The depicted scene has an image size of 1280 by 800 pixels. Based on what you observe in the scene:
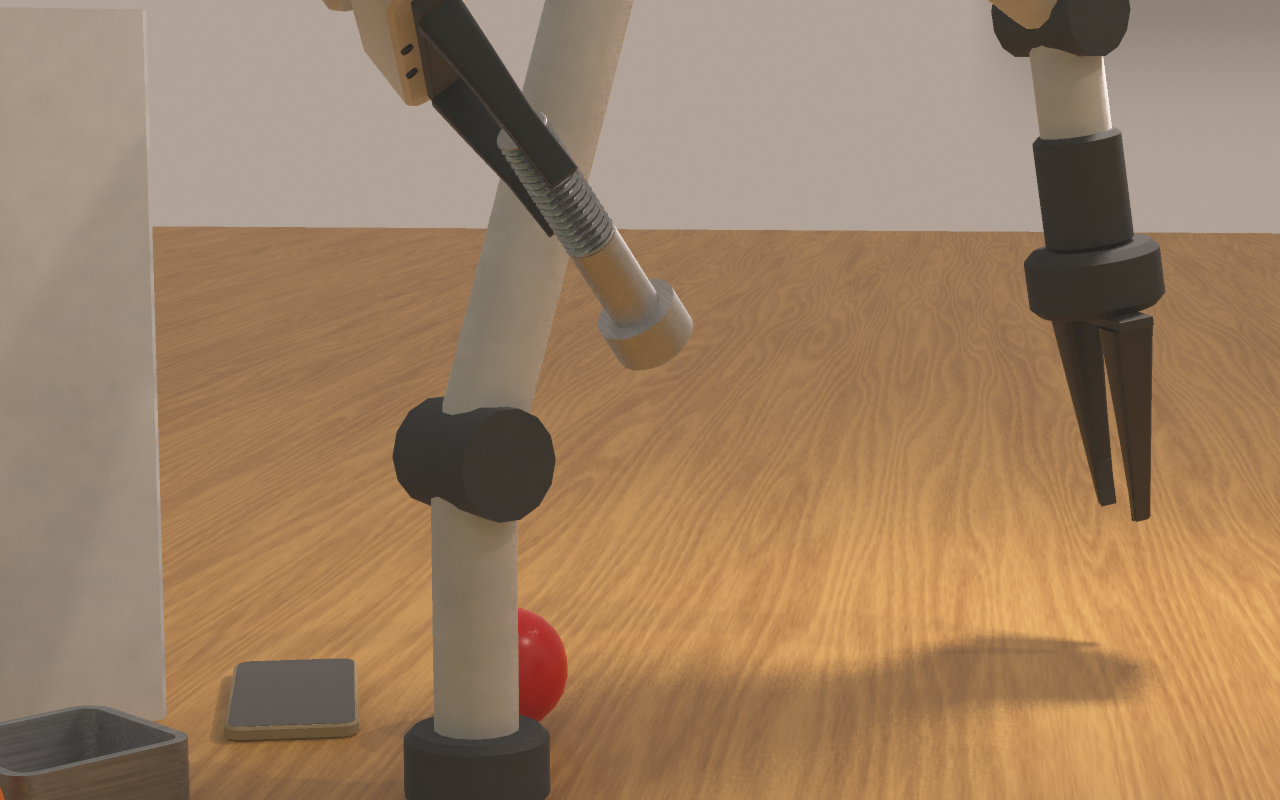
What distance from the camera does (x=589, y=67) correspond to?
109.8 cm

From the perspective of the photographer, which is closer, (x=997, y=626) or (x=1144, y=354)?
(x=1144, y=354)

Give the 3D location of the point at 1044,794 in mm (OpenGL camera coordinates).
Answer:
(193, -188, -1132)

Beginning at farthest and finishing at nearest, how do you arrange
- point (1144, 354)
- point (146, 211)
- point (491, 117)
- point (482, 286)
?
point (1144, 354) → point (146, 211) → point (482, 286) → point (491, 117)

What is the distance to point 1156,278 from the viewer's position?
4.427 ft

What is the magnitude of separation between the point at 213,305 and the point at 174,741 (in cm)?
258.4

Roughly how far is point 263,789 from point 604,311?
0.385m

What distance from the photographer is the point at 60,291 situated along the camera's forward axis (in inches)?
47.79

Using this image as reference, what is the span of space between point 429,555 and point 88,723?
556 millimetres

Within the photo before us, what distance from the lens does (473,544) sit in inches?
42.85

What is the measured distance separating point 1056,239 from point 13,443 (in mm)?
586

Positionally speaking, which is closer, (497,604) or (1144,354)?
(497,604)

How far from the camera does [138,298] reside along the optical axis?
1.235m

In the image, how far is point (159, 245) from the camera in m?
4.987

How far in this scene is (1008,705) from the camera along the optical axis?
4.243 ft

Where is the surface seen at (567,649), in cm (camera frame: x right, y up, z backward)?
(-4.3, -15.0, -142.3)

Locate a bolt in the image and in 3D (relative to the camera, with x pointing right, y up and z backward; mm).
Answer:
(607,266), at (-12, 47, -842)

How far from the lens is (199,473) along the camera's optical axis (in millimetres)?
2069
